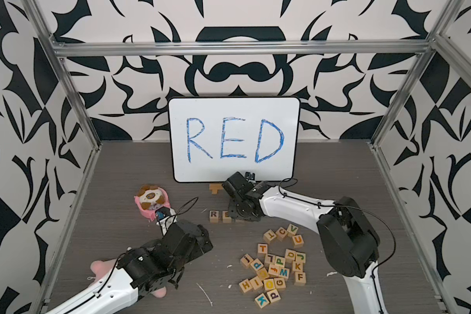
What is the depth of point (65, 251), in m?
0.95
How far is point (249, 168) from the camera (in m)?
1.01
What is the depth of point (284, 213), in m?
0.66
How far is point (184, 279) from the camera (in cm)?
87.3
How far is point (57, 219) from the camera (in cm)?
100.3
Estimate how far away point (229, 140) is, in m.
0.98
